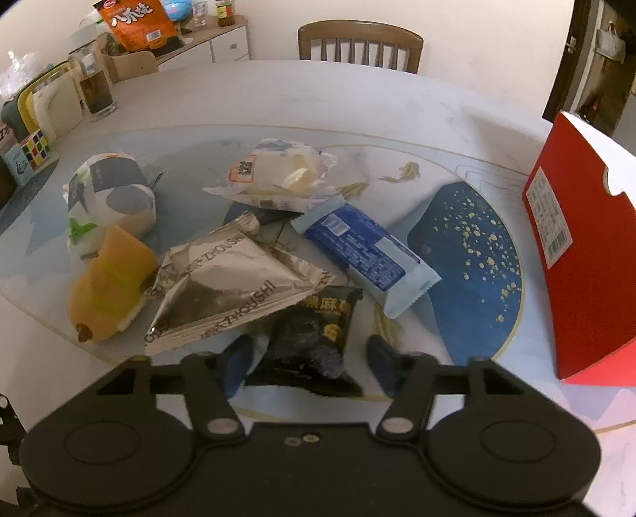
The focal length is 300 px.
**Question:** Less than 7 centimeters between the lens and point x=280, y=287? True or false?
**Answer:** False

**Question:** I'd like to know how much farther point x=280, y=55 is than point x=196, y=213 from where the camera is. [cm] A rough figure will do. Leave out the unit.
**Answer:** 68

**Question:** distance from point x=280, y=55 to point x=524, y=167? [cm] A rough figure will do. Leave out the unit.
**Answer:** 103

**Question:** How far is point x=77, y=293 from me, looking through this camera? [cm] A rough figure will do. Leave out the unit.
**Answer:** 13

**Question:** Let me check the distance from point x=196, y=213 to point x=196, y=67. [cm] A rough figure will do. Leave out the unit.
**Answer:** 47

**Question:** distance point x=77, y=293 and point x=467, y=311
[cm] A rough figure will do. Leave out the unit.
**Answer:** 24

**Question:** Point x=467, y=311: less than 8.1 centimeters from camera? True or false?
**Answer:** False

